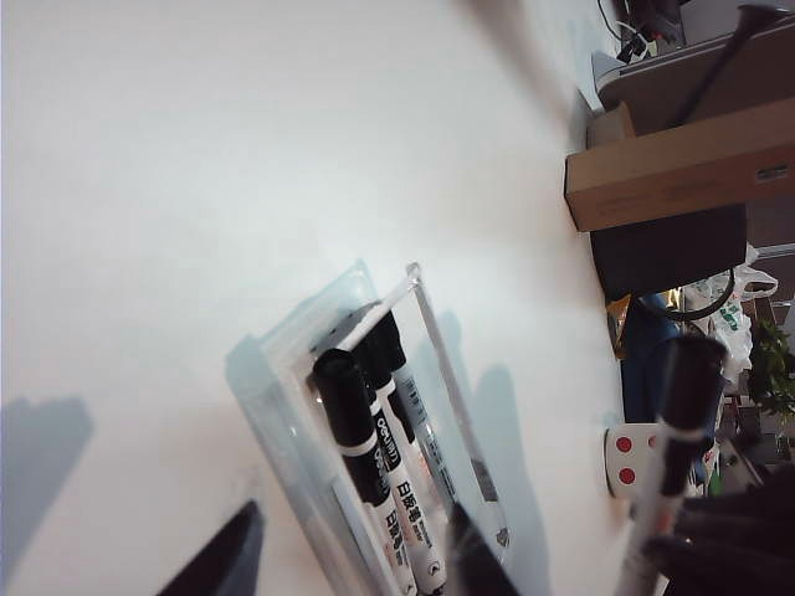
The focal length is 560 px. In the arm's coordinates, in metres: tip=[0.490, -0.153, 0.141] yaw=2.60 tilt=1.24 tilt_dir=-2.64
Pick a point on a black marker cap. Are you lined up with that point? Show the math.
Black marker cap: at (338, 375)
Spot straight below the gripper: (52, 533)
Offset right in the image ≈ 0.051 m
Offset up in the image ≈ 0.048 m
Image right, in the arm's axes = (cos(yaw), sin(yaw)) = (cos(2.60), sin(2.60)) = (-0.857, 0.516)
Image up, in the arm's axes = (-sin(yaw), cos(yaw)) = (-0.516, -0.857)
Move = offset right · image right + offset up · image up = 0.051 · (-0.857, 0.516) + 0.048 · (-0.516, -0.857) = (-0.068, -0.015) m
New position = tip + move = (0.490, -0.153) + (-0.068, -0.015) = (0.422, -0.168) m
Length of the move = √((-0.068)² + (-0.015)²) = 0.070 m
Lined up (within 0.02 m)? 0.070 ≥ 0.02, so no
